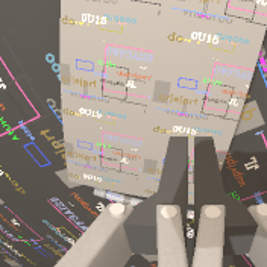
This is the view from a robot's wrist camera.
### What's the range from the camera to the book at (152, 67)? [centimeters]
19.1 centimeters

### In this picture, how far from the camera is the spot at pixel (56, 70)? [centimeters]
22.0 centimeters

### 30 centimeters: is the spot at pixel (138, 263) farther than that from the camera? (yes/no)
yes

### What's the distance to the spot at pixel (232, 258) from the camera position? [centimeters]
35.4 centimeters

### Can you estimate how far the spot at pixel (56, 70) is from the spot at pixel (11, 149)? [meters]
0.125 meters

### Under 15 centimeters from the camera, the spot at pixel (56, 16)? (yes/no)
no

